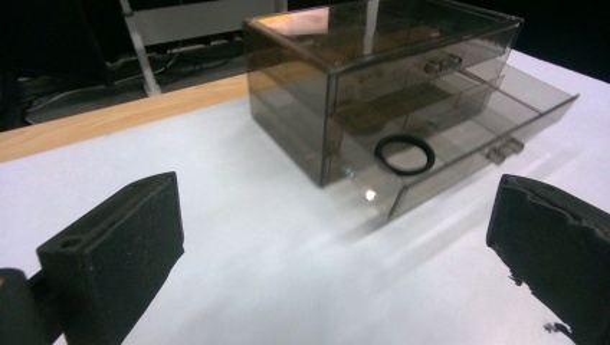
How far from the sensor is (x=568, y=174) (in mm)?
291

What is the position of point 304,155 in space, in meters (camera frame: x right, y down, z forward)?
(-0.001, -0.015, 0.270)

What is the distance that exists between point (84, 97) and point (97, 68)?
35.1 centimetres

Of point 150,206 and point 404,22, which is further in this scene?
point 404,22

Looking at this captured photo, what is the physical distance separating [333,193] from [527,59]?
1.441ft

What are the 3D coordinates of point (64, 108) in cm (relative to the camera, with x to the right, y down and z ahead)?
(-120.1, -32.1, 154.2)

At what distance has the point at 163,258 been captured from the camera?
0.262 ft

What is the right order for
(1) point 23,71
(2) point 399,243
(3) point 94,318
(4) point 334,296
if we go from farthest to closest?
(1) point 23,71, (2) point 399,243, (4) point 334,296, (3) point 94,318

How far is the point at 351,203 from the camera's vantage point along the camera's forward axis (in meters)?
0.259

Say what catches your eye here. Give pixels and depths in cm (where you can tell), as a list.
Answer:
- box (374, 65): 22.1 cm
- ring (406, 154)

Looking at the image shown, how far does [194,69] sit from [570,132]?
5.999 ft

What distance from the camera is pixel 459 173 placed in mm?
228

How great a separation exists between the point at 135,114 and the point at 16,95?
1.602 metres

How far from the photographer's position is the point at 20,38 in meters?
1.359

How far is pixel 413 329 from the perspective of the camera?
0.185 metres

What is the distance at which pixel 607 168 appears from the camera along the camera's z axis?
298 mm

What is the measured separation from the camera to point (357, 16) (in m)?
0.293

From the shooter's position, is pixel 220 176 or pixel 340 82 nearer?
pixel 340 82
